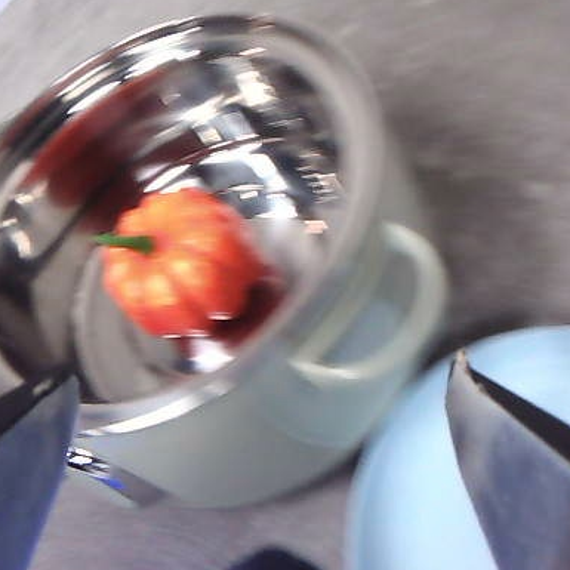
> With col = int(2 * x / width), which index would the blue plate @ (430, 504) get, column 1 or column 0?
column 1
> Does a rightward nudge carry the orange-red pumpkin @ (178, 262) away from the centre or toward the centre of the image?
toward the centre
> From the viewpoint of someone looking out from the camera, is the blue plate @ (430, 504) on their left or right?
right
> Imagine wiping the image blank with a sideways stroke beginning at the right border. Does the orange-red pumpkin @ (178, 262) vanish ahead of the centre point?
no
